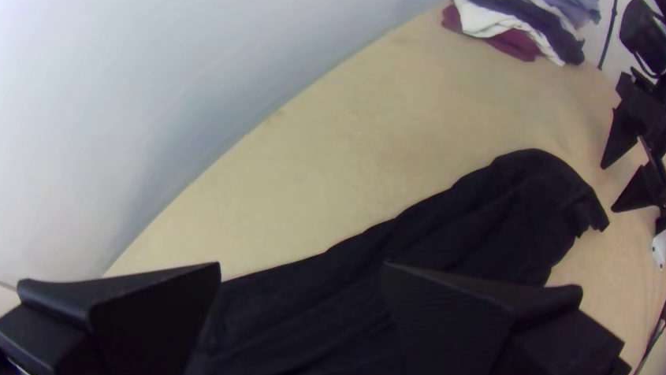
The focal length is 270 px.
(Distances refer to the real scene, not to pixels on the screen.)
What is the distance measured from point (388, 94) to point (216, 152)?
41.3 cm

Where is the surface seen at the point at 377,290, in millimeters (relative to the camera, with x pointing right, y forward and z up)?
(52, 289, -115)

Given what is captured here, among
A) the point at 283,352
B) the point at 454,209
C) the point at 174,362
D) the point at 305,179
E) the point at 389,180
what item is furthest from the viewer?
the point at 305,179

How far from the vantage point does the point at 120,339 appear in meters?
0.040

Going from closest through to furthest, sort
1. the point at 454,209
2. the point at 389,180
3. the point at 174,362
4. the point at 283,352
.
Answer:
the point at 174,362 → the point at 283,352 → the point at 454,209 → the point at 389,180

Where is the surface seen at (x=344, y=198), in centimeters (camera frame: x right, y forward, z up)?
(1.6, 36.5, -1.4)

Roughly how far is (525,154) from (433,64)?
0.237 metres

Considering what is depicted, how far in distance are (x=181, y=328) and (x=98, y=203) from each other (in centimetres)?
63.2

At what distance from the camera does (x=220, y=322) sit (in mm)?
304

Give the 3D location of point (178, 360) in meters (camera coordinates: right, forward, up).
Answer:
(-0.047, 0.063, -0.055)

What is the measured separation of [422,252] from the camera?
291mm

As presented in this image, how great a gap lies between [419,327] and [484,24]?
1.844 feet

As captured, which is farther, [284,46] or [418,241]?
[284,46]

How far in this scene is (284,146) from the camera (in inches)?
17.34

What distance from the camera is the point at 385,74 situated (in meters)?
0.459

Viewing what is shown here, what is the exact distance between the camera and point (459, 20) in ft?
1.469

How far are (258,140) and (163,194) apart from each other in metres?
0.315

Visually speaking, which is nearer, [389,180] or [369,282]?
[369,282]

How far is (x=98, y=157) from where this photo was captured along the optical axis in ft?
1.338

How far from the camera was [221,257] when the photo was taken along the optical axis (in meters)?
0.374

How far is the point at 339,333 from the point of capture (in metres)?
0.271

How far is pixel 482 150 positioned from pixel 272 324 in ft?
1.182
